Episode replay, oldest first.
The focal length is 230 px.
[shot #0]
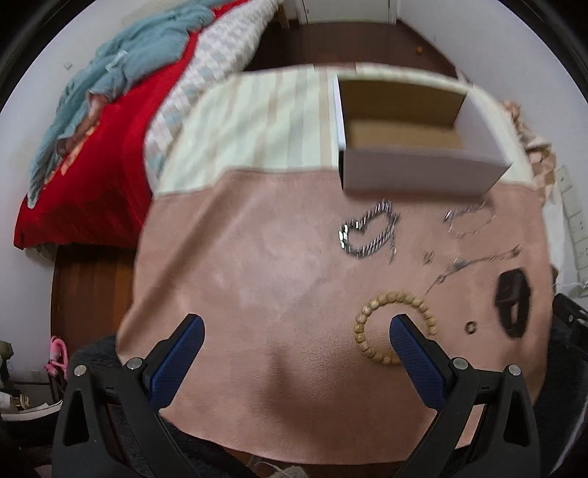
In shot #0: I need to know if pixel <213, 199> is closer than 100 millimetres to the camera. no
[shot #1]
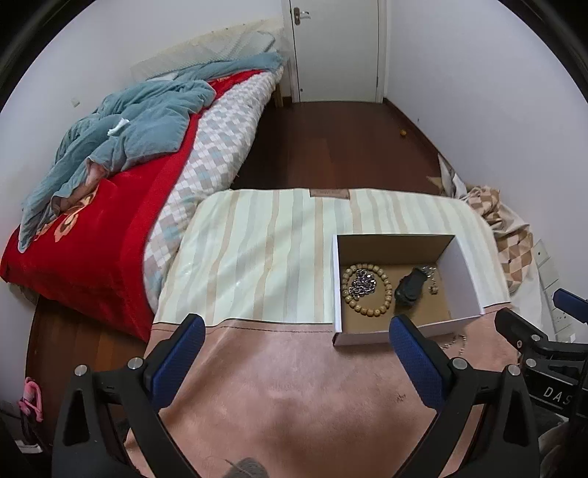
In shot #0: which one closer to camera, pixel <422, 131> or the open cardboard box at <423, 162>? open cardboard box at <423, 162>
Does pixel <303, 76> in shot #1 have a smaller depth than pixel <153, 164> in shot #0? no
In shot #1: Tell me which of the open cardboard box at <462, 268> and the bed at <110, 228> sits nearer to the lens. open cardboard box
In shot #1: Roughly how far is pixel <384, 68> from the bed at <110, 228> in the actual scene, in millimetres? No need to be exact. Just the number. 2436
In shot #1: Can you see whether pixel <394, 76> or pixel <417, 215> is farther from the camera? pixel <394, 76>
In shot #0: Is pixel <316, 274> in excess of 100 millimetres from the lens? yes
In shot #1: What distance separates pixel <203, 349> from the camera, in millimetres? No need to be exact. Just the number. 249
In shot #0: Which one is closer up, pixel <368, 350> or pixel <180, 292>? pixel <368, 350>
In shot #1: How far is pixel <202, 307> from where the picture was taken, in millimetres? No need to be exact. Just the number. 294
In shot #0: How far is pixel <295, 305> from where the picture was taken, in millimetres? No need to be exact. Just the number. 207
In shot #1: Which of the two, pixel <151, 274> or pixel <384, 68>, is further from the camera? pixel <384, 68>
